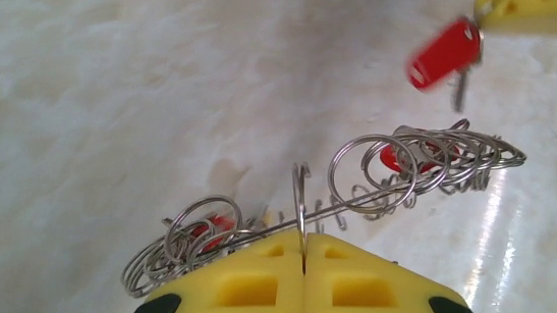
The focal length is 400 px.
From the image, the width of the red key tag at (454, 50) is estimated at 1.9 centimeters.
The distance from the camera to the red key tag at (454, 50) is 18.6 centimeters.
